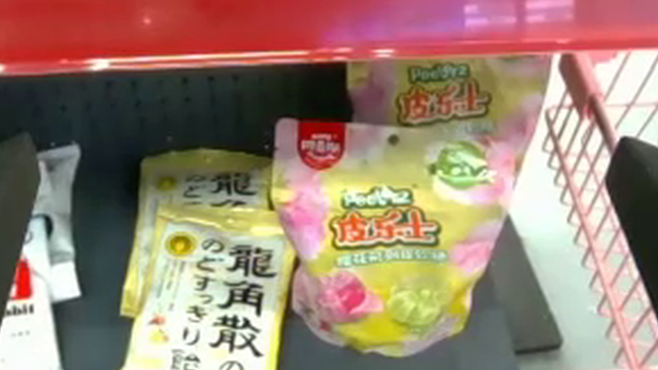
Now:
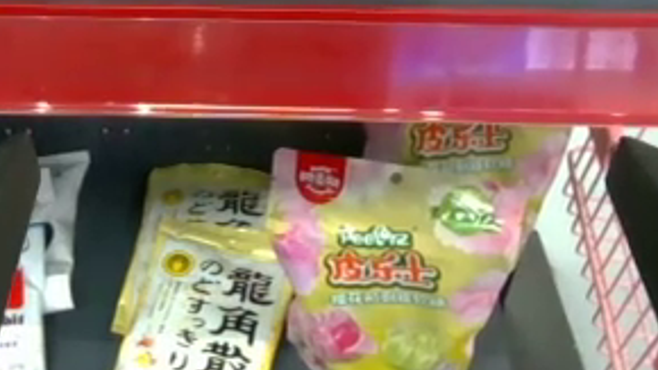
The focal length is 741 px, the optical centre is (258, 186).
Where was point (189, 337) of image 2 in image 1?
[199, 312]
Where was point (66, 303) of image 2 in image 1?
[73, 290]
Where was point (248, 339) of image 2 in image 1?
[256, 310]
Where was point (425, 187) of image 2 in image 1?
[421, 146]
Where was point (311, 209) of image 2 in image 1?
[314, 176]
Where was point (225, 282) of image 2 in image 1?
[228, 259]
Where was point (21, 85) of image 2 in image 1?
[80, 44]
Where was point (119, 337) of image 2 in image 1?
[128, 319]
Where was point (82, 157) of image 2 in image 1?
[73, 151]
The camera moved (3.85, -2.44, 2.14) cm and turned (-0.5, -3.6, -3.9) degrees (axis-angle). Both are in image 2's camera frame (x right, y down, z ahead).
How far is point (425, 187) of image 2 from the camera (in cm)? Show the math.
In image 1: (421, 146)
Lens distortion: small
Corrected for the turn = (421, 146) rotated by (0.5, 3.6, 3.9) degrees = (473, 152)
Shift in x = 473 - 425 = 48 px
Pixels from centre = 473 - 258 = 215 px
Depth = (focal length * move right - pixels from centre * move ahead) / shift = (741 * 3.85 - 215 * 2.14) / 48 = (2852.85 - 460.1) / 48 = 2392.75 / 48 = 49.8 cm
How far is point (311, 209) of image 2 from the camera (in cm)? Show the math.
In image 1: (314, 176)
Lens distortion: small
Corrected for the turn = (314, 176) rotated by (0.5, 3.6, 3.9) degrees = (362, 175)
Shift in x = 362 - 311 = 51 px
Pixels from centre = 362 - 258 = 104 px
Depth = (focal length * move right - pixels from centre * move ahead) / shift = (741 * 3.85 - 104 * 2.14) / 51 = (2852.85 - 222.56) / 51 = 2630.29 / 51 = 51.6 cm
